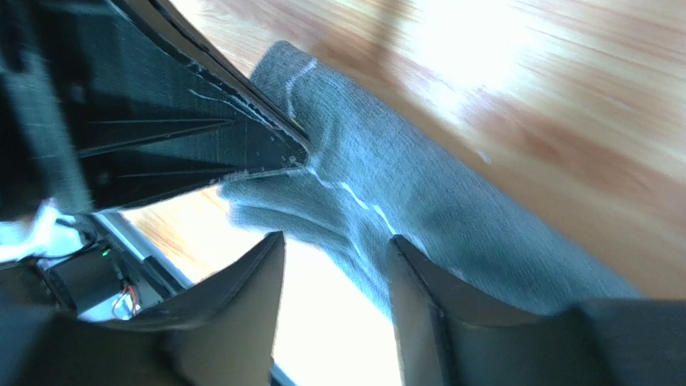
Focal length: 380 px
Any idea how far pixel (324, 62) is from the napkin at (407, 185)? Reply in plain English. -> It comes to 7.0 cm.
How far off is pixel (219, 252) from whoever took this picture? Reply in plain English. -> Depth: 30.8 cm.
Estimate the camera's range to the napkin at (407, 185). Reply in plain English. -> 15.6 cm, roughly.
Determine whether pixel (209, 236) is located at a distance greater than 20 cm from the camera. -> Yes
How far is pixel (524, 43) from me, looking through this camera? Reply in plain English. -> Estimated at 12.6 cm.
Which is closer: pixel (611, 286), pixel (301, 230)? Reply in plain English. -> Closer: pixel (611, 286)
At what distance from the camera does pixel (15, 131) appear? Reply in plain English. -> It's roughly 10.4 cm from the lens.
